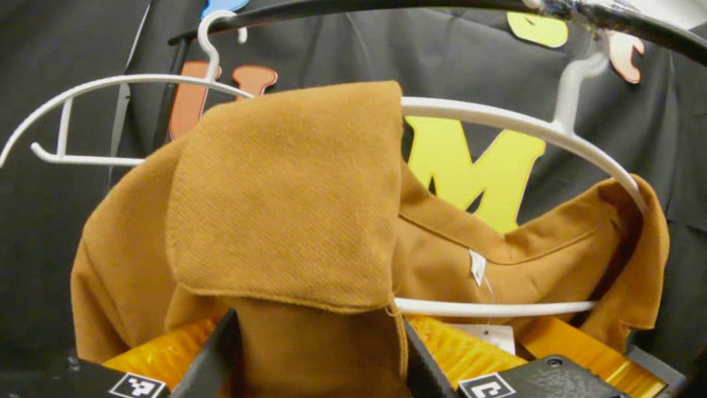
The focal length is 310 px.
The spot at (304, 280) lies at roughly 7.1 centimeters from the camera.
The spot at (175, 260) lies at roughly 7.0 centimeters from the camera.
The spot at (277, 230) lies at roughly 7.4 centimeters from the camera.
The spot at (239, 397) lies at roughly 10.2 centimeters from the camera.
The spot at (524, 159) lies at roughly 62.2 centimeters from the camera.
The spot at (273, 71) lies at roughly 67.6 centimeters from the camera.
